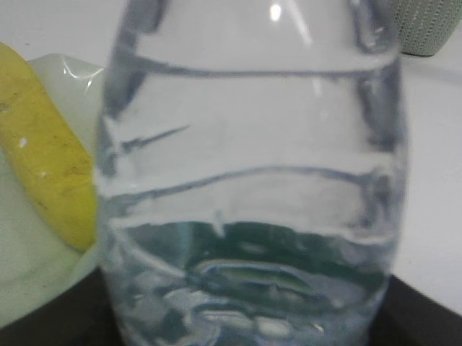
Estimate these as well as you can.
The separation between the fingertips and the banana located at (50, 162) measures 0.13 meters.
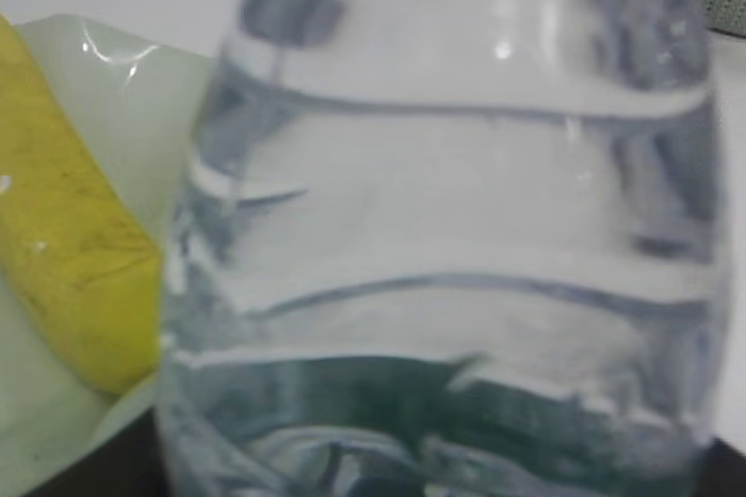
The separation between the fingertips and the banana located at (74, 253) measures 0.11 meters.
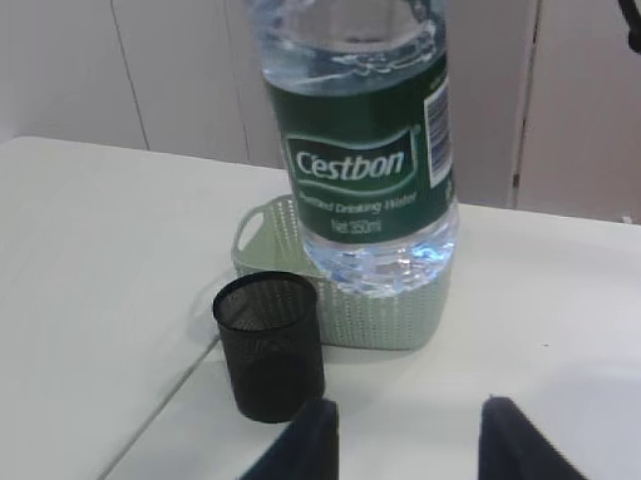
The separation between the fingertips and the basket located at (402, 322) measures 0.44 meters.
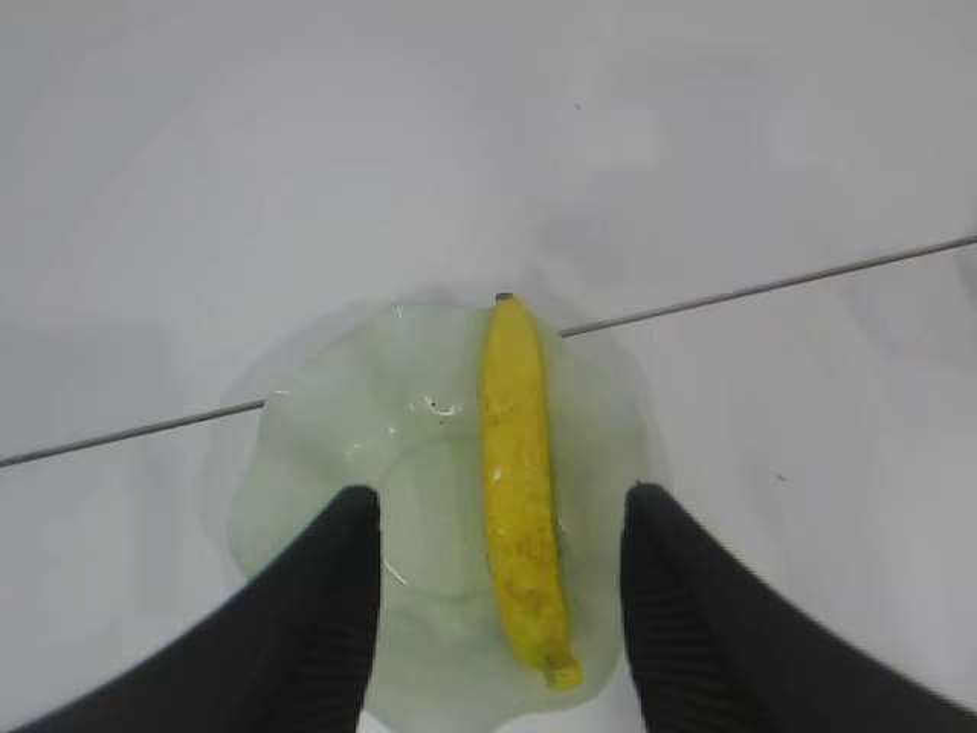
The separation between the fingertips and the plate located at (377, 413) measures 0.32 meters.
